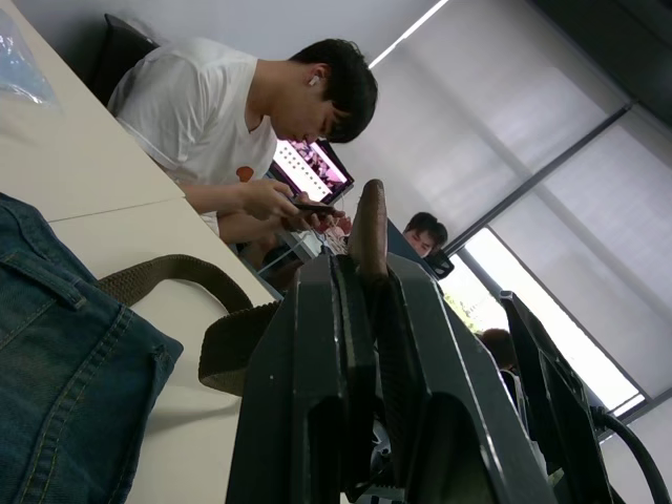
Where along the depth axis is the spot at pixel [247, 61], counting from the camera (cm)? 89.6 centimetres.
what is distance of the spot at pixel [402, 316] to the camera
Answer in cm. The depth is 6.7 centimetres.
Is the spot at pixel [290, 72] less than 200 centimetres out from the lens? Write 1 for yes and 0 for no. 1
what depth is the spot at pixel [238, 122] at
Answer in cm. The depth is 91.1 centimetres.
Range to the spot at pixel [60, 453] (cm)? 19.6 centimetres or so.
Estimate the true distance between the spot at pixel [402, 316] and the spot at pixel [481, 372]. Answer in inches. Roughly 0.6 inches.
